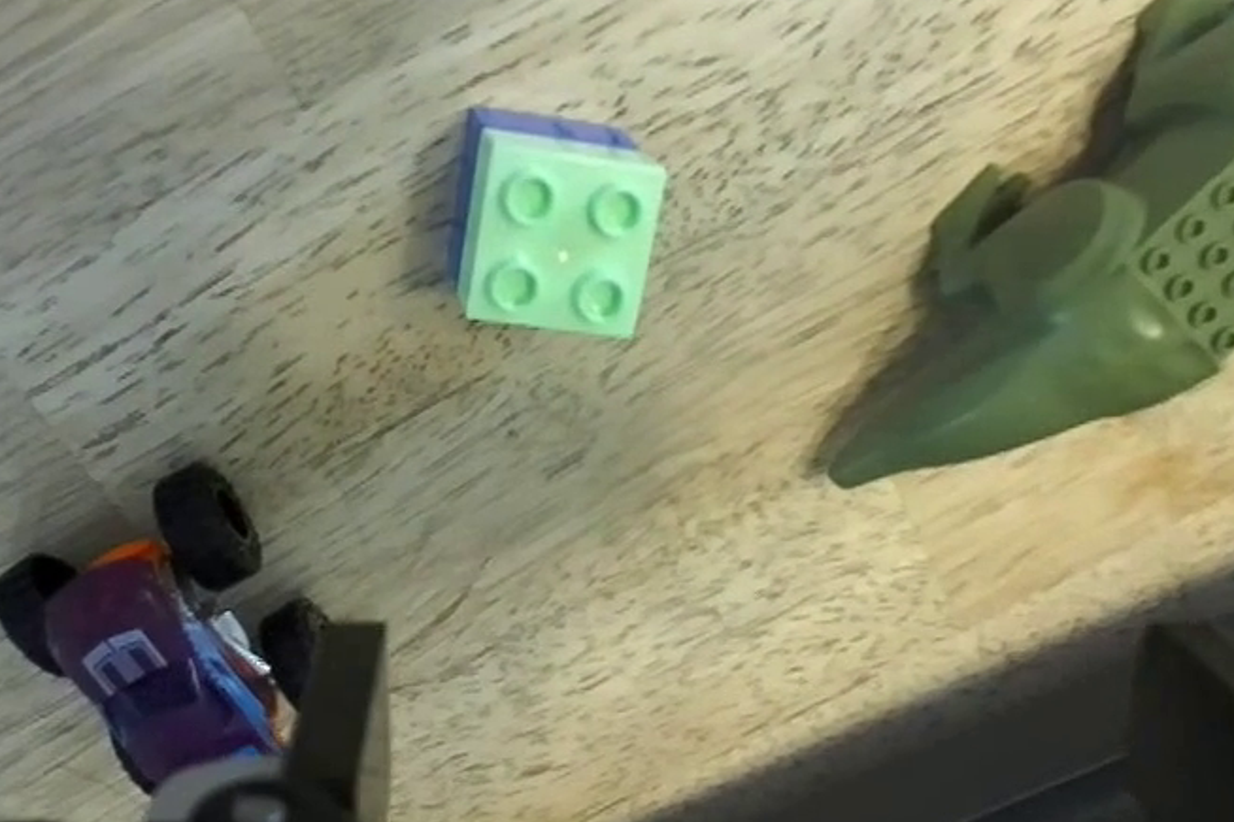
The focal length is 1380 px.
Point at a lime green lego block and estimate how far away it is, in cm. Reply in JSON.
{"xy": [566, 197], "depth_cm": 25.3}
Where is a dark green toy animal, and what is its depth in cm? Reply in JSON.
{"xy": [1138, 268], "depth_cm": 24.7}
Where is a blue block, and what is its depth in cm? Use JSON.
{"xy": [483, 117], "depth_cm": 26.3}
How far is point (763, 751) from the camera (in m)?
0.350
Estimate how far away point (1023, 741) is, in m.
0.331
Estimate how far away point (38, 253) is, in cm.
27.2
